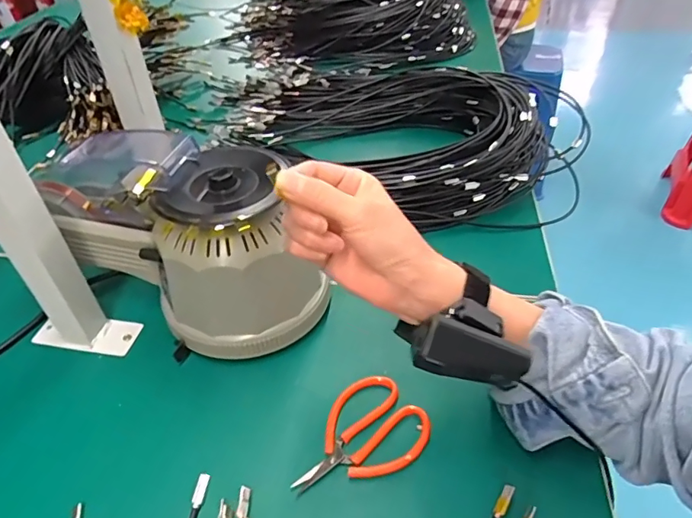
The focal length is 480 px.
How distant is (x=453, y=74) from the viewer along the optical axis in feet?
2.358

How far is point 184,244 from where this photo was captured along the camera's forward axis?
383 millimetres

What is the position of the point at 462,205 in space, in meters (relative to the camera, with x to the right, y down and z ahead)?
(0.140, -0.064, 0.576)

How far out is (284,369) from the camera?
0.428 meters

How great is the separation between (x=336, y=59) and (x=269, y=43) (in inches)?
7.19

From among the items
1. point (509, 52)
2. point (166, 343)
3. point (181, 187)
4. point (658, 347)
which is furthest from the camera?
point (509, 52)

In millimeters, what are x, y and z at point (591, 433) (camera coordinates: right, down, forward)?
(168, 119, 327)

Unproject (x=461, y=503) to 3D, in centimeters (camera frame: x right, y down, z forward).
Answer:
(8.0, 17.0, 33.4)

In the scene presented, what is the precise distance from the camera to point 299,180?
29.4 centimetres

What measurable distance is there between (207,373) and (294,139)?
43.5cm

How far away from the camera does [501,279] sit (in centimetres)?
61.3

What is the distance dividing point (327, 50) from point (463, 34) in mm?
305

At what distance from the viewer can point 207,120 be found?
0.807 meters

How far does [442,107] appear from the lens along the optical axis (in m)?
0.752

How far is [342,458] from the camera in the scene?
0.365m

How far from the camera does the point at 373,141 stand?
74.3 centimetres

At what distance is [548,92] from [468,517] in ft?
1.871

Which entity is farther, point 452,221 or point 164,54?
point 164,54

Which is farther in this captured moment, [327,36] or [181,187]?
[327,36]

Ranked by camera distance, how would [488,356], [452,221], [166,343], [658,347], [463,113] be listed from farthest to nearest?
[463,113], [452,221], [166,343], [658,347], [488,356]

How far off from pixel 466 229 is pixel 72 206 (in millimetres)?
416

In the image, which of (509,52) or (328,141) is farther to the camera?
(509,52)

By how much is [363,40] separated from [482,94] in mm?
404
